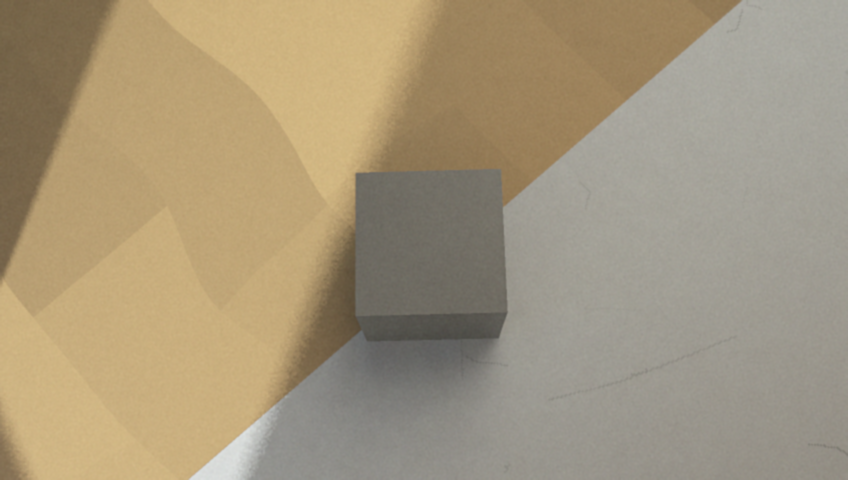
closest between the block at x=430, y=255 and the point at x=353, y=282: block at x=430, y=255
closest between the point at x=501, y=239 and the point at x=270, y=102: point at x=501, y=239
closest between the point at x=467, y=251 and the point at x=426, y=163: point at x=467, y=251
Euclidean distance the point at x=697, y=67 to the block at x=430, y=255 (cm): 12.2
